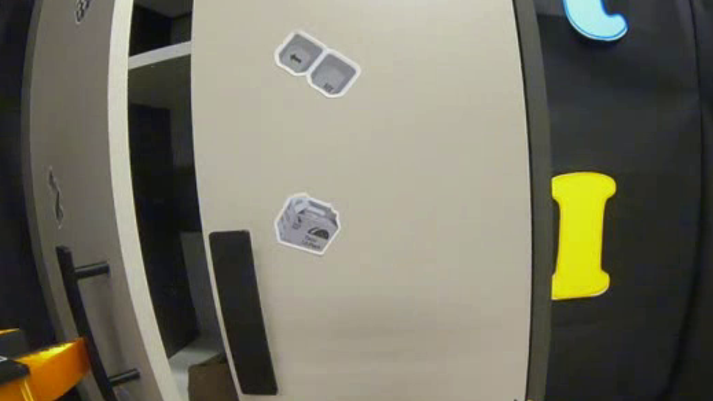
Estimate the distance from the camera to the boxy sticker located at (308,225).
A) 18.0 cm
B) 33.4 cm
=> B)
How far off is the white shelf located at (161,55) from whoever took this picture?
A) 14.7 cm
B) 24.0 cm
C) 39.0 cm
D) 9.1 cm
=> C)
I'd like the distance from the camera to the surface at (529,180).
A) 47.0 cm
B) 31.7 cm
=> B)
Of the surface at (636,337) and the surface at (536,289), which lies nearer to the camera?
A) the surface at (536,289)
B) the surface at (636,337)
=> A)
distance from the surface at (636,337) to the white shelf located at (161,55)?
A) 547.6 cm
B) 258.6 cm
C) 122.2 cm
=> C)
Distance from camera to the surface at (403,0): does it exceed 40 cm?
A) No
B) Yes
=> A)
